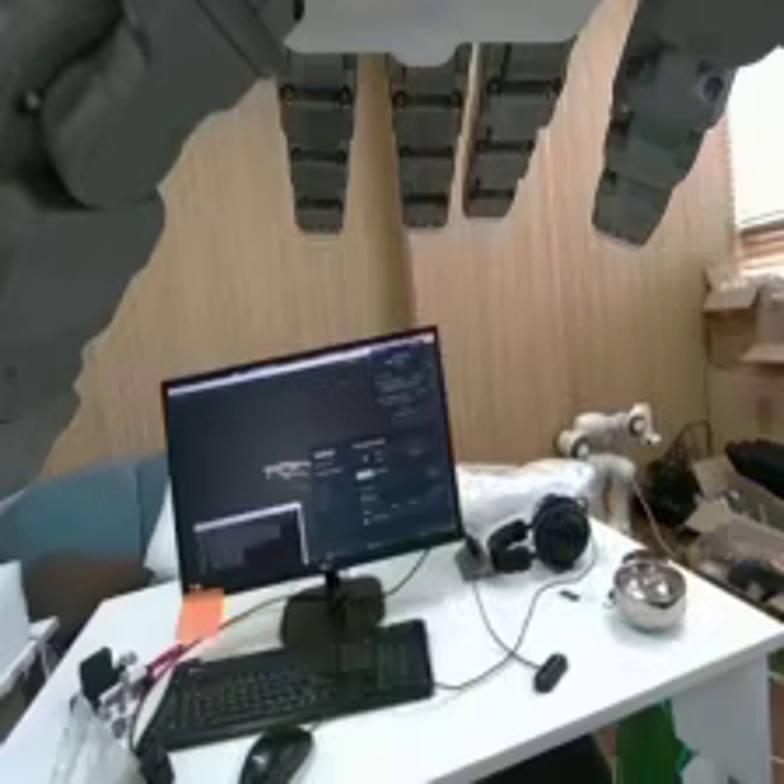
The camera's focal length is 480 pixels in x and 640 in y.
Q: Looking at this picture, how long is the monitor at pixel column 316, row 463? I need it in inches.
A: 21.2 inches.
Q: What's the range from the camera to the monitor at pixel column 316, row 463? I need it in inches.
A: 36.7 inches.
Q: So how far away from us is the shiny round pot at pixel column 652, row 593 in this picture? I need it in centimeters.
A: 76.9 centimeters.
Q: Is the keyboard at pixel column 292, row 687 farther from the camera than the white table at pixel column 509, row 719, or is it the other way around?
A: The keyboard.
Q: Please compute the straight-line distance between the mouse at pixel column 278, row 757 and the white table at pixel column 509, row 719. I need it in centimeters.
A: 30.7 centimeters.
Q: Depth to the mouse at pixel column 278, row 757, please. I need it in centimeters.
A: 60.5 centimeters.
